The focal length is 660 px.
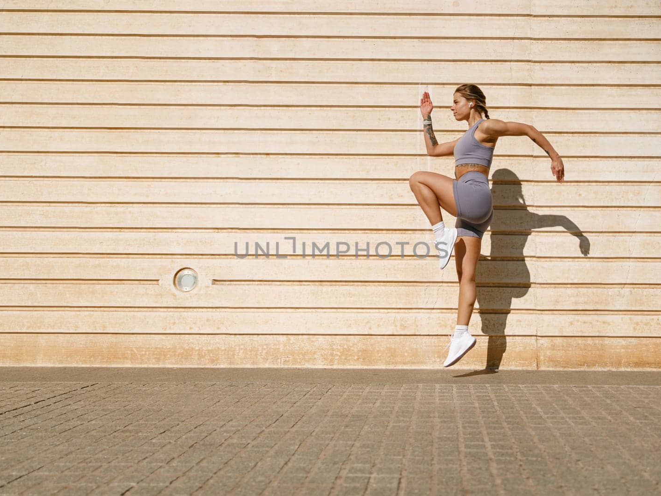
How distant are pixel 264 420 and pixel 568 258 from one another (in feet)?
12.3

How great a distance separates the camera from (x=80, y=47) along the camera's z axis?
6884 millimetres

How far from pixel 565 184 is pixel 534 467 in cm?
403

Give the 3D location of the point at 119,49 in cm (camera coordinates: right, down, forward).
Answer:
(-219, -205, 687)

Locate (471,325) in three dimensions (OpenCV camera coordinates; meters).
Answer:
(1.41, 0.77, 6.56)

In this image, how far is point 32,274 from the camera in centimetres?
680

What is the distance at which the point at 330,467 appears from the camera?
11.0ft

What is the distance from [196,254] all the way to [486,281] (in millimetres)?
2952

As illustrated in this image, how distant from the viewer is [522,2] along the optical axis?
672 cm

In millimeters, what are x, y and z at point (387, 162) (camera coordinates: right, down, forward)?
(583, -877, 6735)

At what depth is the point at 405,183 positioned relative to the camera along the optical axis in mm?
6693

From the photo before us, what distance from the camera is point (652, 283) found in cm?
657

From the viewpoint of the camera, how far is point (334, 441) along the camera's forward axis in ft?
12.6

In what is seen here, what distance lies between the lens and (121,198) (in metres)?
6.82

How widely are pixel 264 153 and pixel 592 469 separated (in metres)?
4.54

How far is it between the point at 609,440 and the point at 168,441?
8.39 feet

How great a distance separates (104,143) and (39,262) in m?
1.39

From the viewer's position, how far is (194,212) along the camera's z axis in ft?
22.2

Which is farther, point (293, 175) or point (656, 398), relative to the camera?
point (293, 175)

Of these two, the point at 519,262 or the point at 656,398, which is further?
the point at 519,262

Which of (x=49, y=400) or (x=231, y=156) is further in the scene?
(x=231, y=156)
